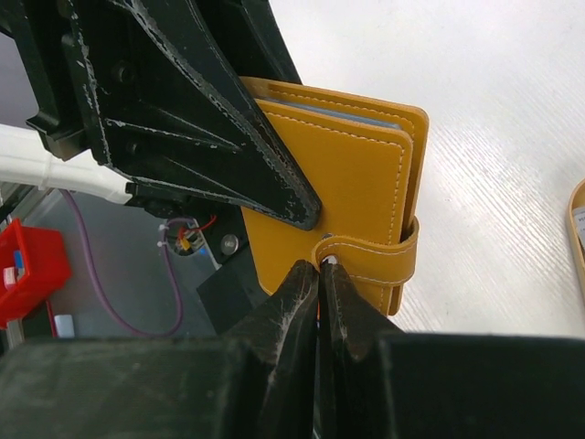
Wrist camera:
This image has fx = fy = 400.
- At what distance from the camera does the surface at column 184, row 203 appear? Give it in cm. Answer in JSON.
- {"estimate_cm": 51.5}
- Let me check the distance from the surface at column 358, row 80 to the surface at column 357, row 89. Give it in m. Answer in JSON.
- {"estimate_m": 0.013}
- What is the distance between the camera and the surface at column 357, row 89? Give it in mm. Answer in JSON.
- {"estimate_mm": 509}
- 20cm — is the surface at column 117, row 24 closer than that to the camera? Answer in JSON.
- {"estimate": true}
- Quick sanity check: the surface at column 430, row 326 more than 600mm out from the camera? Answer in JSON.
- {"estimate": false}
